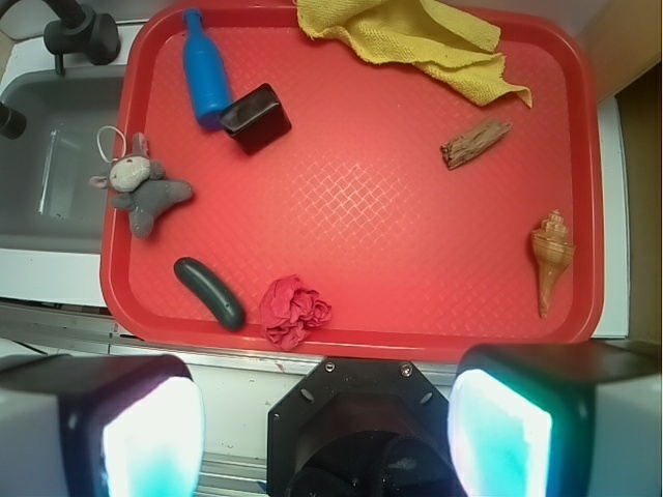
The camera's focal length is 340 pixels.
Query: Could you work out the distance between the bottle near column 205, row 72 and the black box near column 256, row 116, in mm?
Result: 69
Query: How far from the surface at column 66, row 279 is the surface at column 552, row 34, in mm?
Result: 494
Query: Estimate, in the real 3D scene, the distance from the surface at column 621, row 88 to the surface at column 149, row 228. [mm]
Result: 407
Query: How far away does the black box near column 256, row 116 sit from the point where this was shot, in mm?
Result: 252
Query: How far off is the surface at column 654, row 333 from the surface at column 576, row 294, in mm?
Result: 76
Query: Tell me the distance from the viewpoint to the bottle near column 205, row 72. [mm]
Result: 273
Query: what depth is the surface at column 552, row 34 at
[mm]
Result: 285
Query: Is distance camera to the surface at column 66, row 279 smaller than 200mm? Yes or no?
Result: No
